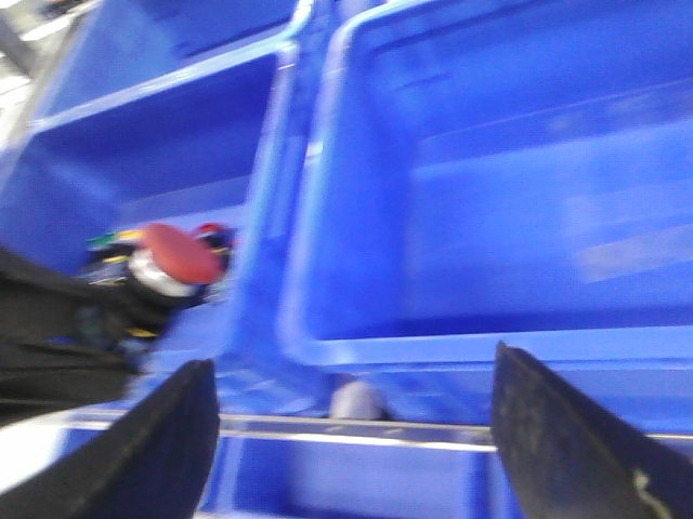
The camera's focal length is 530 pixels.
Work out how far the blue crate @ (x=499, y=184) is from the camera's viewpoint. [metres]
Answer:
0.512 metres.
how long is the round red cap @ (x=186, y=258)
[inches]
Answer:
1.4 inches.
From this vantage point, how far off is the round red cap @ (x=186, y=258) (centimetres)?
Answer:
22.9 centimetres.
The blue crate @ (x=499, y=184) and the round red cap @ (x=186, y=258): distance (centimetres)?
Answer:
36.2 centimetres.
